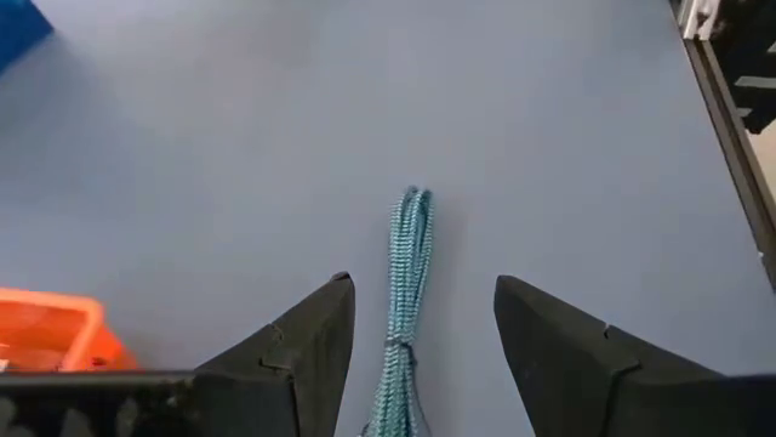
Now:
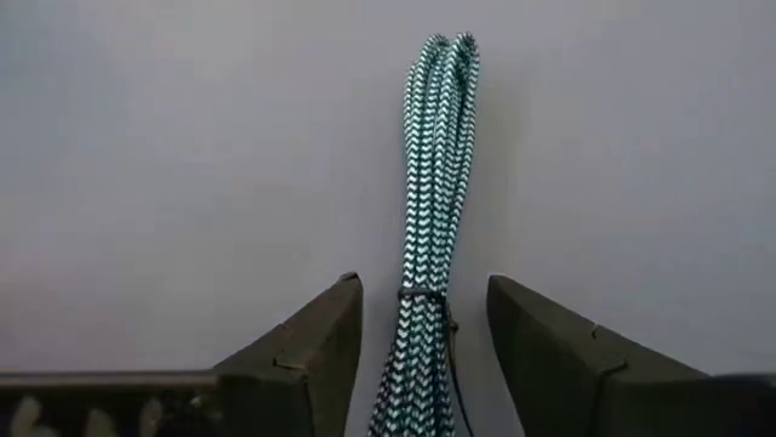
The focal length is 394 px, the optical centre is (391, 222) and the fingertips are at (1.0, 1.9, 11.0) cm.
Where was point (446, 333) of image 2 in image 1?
[412, 367]
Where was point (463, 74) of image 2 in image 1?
[425, 209]
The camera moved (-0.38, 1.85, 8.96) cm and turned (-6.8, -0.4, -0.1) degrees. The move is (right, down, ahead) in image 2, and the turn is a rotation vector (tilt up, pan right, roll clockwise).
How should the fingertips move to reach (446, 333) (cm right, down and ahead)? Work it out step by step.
In image 1: (412, 367)
Lens distortion: small
Without the rotation = (412, 367) rotated by (6.8, 0.4, 0.1) degrees = (414, 316)
Parallax in x = 414 − 446 = -32 px
Pixels from centre = 414 − 391 = 23 px
Depth = (focal length × move right − pixels from centre × move ahead) ÷ parallax = (394 × (-0.38) − 23 × 8.96) ÷ (-32) = (-149.72 − 206.08) ÷ (-32) = -355.8 ÷ (-32) = 11.1 cm
Right of the camera = (x − centre x) × depth ÷ focal length = (446 − 391) × 11.1 ÷ 394 = 1.5 cm
Down from the camera = (y − centre y) × depth ÷ focal length = (333 − 222) × 11.1 ÷ 394 = 3.1 cm
Offset = (right, down, depth) − fingertips = (1.5, 3.1, 11.1) − (1.0, 1.9, 11.0) = (0.5, 1.2, 0.1) cm
Is that point where the fingertips would close? maybe
